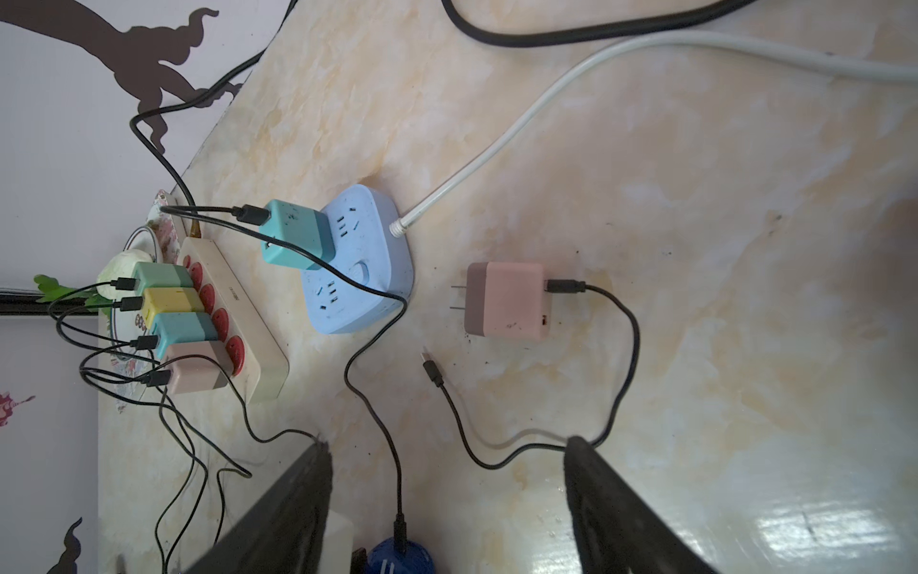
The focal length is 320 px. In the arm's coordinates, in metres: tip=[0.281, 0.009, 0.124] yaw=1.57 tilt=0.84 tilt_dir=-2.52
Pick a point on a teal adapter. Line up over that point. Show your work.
Teal adapter: at (294, 224)
Spot straight below the gripper: (554, 401)
Error right in the picture ≈ -0.163 m
Error up in the picture ≈ 0.110 m
Picture right, in the arm's axes = (cos(yaw), sin(yaw)) = (cos(1.57), sin(1.57)) = (0.001, 1.000)
Picture up, in the arm's axes = (-sin(yaw), cos(yaw)) = (-1.000, 0.001)
Move = error right * picture right + error up * picture up = -0.163 * (0.001, 1.000) + 0.110 * (-1.000, 0.001) = (-0.110, -0.163) m
New position = tip + move = (0.281, 0.009) + (-0.110, -0.163) = (0.171, -0.154) m
Length of the move = sqrt((-0.110)^2 + (-0.163)^2) = 0.197 m
Lined up before moving (within 0.02 m)? 0.197 >= 0.02, so no
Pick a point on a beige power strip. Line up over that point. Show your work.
Beige power strip: at (259, 361)
Spot straight below the gripper: (554, 401)
Error right in the picture ≈ -0.269 m
Error up in the picture ≈ 0.011 m
Picture right, in the arm's axes = (cos(yaw), sin(yaw)) = (cos(1.57), sin(1.57)) = (0.001, 1.000)
Picture up, in the arm's axes = (-sin(yaw), cos(yaw)) = (-1.000, 0.001)
Move = error right * picture right + error up * picture up = -0.269 * (0.001, 1.000) + 0.011 * (-1.000, 0.001) = (-0.011, -0.269) m
New position = tip + move = (0.281, 0.009) + (-0.011, -0.269) = (0.270, -0.260) m
Length of the move = sqrt((-0.011)^2 + (-0.269)^2) = 0.269 m
Lined up before moving (within 0.02 m)? 0.269 >= 0.02, so no
